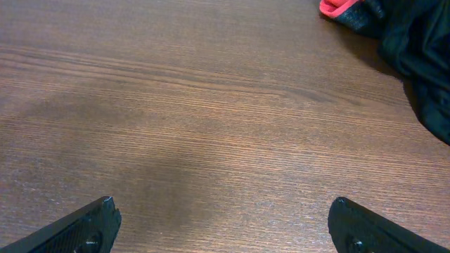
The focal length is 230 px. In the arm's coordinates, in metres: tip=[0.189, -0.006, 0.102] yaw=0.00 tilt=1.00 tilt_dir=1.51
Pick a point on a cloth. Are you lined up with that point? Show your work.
Cloth: at (408, 23)
Going straight down, the gripper lands at: (209, 239)
Error right in the picture ≈ 0.230 m
Error up in the picture ≈ 0.234 m
Picture right, in the arm's axes = (cos(yaw), sin(yaw)) = (cos(0.00), sin(0.00)) = (1.000, 0.000)
Picture up, in the arm's axes = (-sin(yaw), cos(yaw)) = (0.000, 1.000)
Move = error right × picture right + error up × picture up = 0.230 × (1.000, 0.000) + 0.234 × (0.000, 1.000) = (0.230, 0.234) m
Goal = tip + move = (0.189, -0.006) + (0.230, 0.234) = (0.419, 0.228) m
Length of the move = √(0.230² + 0.234²) = 0.328 m
Lined up (within 0.02 m)? 0.328 ≥ 0.02, so no
